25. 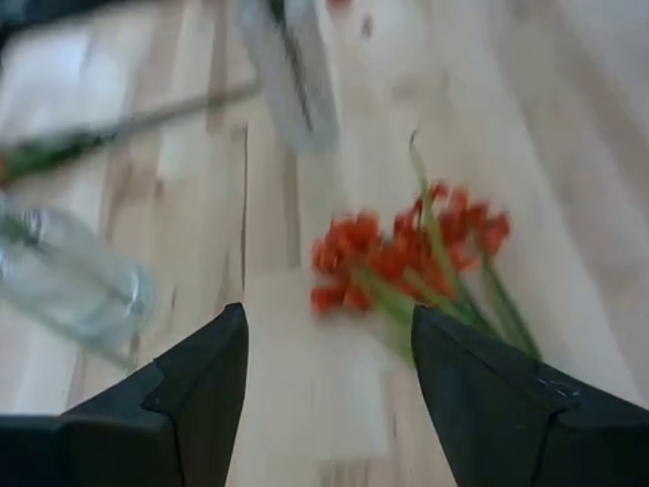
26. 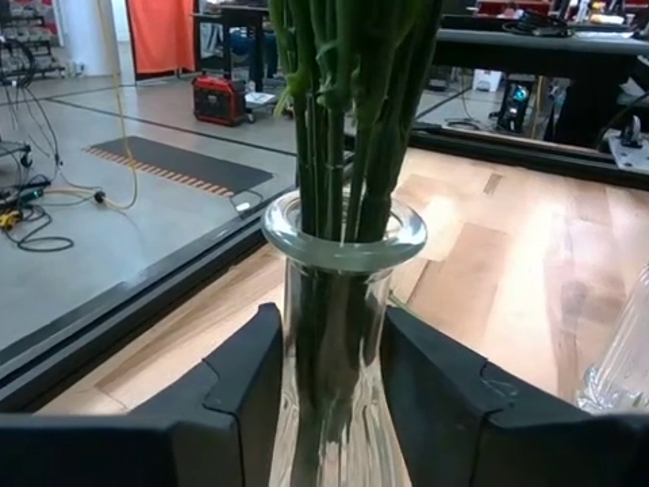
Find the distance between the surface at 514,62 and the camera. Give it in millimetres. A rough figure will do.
880 millimetres
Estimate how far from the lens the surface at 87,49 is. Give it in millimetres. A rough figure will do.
4994 millimetres
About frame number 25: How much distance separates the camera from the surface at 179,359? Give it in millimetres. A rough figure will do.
74 millimetres
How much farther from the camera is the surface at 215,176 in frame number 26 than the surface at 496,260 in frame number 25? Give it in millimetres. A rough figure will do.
2494 millimetres
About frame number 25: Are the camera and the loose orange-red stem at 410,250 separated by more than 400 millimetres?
no
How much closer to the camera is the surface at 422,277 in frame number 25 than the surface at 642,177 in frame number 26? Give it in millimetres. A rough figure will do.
299 millimetres
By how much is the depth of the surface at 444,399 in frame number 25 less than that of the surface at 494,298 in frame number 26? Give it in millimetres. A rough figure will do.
242 millimetres
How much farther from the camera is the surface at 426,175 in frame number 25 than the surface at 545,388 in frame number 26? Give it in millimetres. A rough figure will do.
84 millimetres
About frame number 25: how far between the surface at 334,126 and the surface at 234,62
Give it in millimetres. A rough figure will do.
161 millimetres
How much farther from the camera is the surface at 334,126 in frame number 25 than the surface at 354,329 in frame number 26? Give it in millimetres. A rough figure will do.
278 millimetres
